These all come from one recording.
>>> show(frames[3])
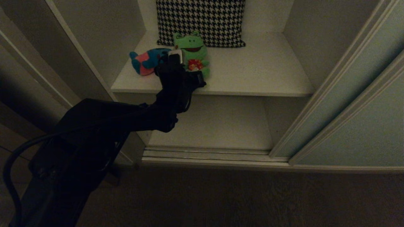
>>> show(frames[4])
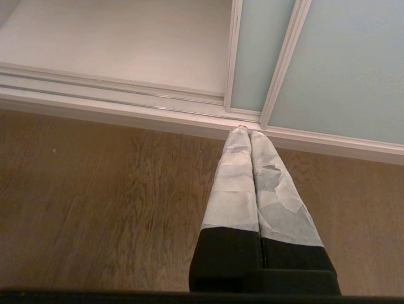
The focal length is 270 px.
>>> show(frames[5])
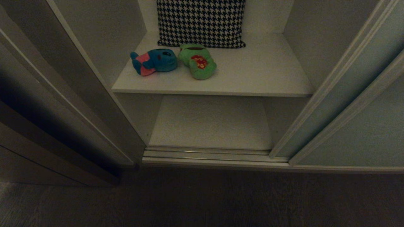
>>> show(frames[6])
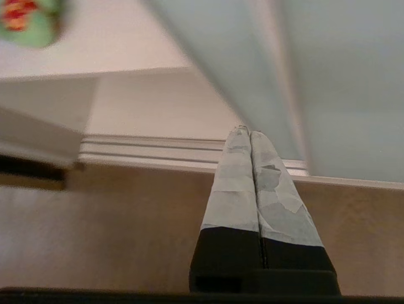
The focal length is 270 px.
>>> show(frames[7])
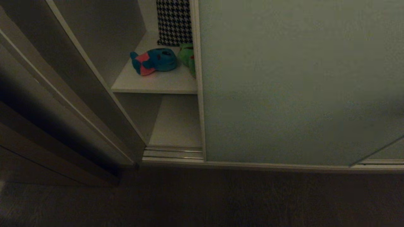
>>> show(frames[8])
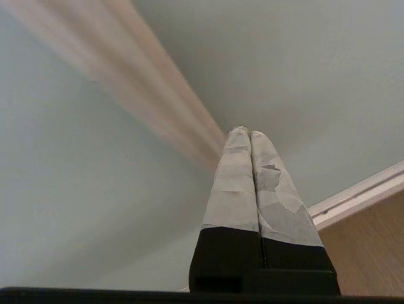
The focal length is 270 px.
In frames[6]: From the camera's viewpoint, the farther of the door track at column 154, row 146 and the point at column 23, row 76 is the door track at column 154, row 146.
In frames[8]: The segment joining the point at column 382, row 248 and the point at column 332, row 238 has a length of 12.1 centimeters.
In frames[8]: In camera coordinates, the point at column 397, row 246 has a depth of 65.3 centimeters.
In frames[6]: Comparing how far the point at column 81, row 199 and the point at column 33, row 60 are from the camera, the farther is the point at column 81, row 199.
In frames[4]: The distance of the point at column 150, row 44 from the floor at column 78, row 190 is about 46.7 centimeters.
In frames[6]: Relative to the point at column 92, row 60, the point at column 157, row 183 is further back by 48.4 centimeters.
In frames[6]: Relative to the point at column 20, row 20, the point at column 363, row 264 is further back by 21.1 centimeters.
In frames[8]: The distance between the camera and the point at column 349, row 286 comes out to 65.0 centimeters.
